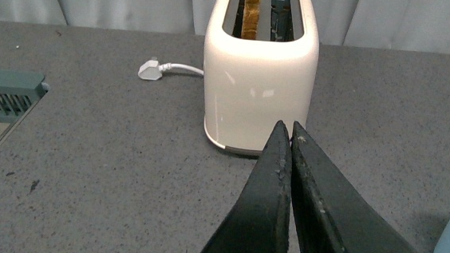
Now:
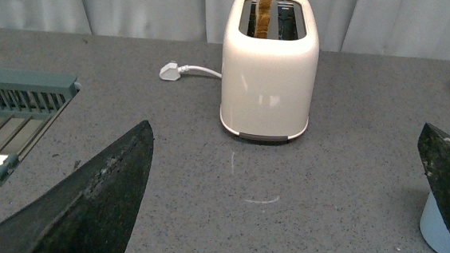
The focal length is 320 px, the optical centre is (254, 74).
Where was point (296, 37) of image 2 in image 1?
[292, 35]
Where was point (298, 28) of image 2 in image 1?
[294, 24]
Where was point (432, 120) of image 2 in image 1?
[446, 127]
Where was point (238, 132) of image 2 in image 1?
[224, 146]
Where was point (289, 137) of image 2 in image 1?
hidden
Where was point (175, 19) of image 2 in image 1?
[158, 9]
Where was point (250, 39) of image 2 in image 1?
[236, 40]
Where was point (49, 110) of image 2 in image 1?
[16, 112]
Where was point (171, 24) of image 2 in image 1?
[154, 14]
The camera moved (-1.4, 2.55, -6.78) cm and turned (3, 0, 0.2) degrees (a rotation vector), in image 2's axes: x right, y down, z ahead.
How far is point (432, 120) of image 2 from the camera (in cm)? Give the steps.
Same point in image 1: (446, 127)
Lens distortion: small
With the camera's turn undone = (446, 127) rotated by (-3, 0, -0.2) degrees = (448, 144)
Shift in y = 144 − 120 = 24 px
Pixels from centre = 144 − 74 = 70 px
Depth = (focal length × move down − pixels from centre × move ahead) / shift = (320 × 2.55 − 70 × (-6.78)) / 24 = (816 − (-474.6)) / 24 = 1290.6 / 24 = 53.8 cm
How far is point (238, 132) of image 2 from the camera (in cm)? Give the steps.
Same point in image 1: (224, 146)
Lens distortion: small
With the camera's turn undone = (224, 146) rotated by (-3, 0, -0.2) degrees = (224, 164)
Shift in y = 164 − 132 = 32 px
Pixels from centre = 164 − 74 = 90 px
Depth = (focal length × move down − pixels from centre × move ahead) / shift = (320 × 2.55 − 90 × (-6.78)) / 32 = (816 − (-610.2)) / 32 = 1426.2 / 32 = 44.6 cm
